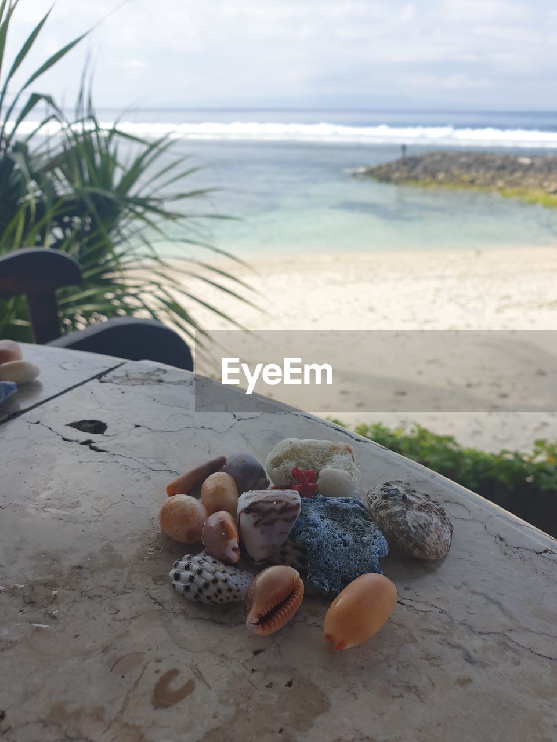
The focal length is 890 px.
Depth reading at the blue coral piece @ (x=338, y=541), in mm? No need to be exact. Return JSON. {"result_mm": 319}
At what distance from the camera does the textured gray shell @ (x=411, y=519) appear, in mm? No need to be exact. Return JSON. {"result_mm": 326}
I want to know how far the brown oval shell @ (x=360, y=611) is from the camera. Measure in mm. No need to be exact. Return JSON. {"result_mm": 287}
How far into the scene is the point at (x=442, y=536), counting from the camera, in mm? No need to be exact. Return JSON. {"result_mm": 328}
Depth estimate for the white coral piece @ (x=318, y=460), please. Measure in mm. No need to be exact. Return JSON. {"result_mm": 367}
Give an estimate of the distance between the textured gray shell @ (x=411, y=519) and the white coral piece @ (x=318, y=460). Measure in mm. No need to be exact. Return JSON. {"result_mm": 55}
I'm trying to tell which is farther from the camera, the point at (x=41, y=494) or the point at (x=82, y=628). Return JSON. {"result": "point at (x=41, y=494)"}
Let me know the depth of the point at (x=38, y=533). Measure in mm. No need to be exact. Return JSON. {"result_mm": 336}
